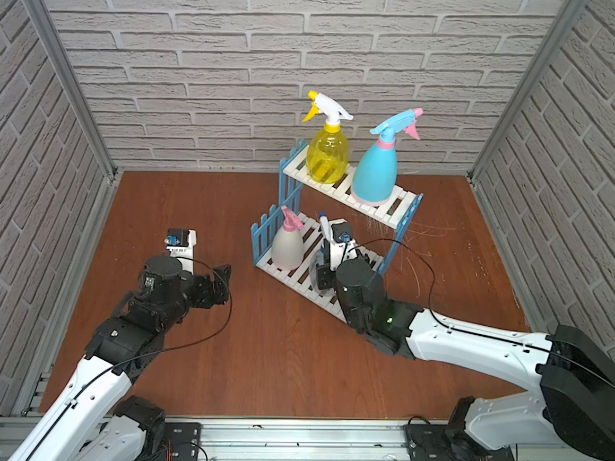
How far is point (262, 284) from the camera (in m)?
0.97
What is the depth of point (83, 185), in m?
1.12
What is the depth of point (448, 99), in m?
1.07
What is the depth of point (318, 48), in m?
0.95
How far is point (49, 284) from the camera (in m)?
0.95
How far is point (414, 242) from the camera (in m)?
1.07
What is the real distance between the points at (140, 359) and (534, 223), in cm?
99.1
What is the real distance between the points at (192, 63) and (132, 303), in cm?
66.2
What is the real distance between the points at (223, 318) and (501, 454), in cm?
62.5
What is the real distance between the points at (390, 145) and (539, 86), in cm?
58.6
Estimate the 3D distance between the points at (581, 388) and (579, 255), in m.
0.54
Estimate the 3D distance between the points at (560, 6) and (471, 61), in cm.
19.8
